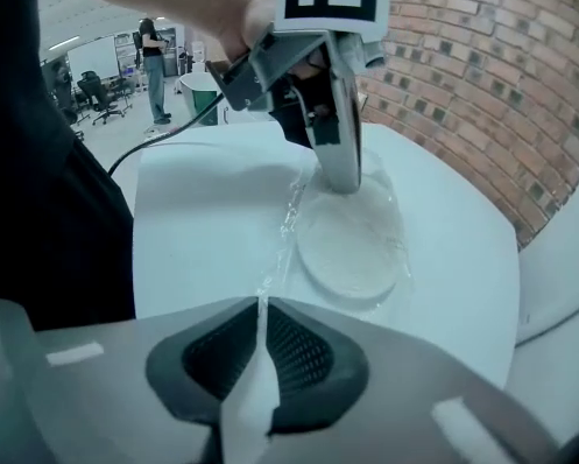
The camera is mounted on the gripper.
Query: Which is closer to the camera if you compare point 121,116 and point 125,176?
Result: Weighing point 121,116 against point 125,176 for camera distance, the nearer is point 125,176.
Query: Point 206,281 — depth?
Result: The camera sees point 206,281 at a depth of 4.7 inches.
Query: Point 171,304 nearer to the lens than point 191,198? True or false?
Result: True
